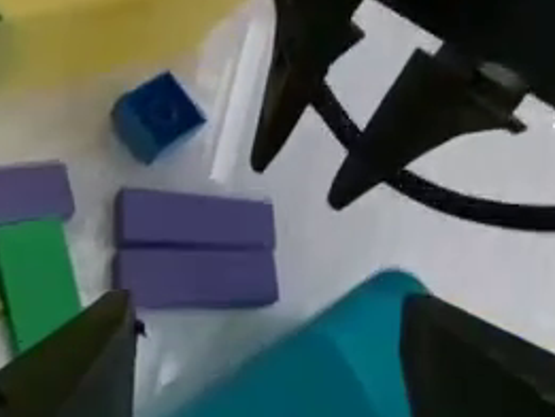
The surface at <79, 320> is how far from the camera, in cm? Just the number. 9.2
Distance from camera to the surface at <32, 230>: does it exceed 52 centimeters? Nope
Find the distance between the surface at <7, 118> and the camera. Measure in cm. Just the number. 30.4
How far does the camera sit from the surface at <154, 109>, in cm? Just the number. 31.6
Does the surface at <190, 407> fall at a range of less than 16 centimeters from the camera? Nope
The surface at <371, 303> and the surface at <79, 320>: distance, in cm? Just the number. 24.4
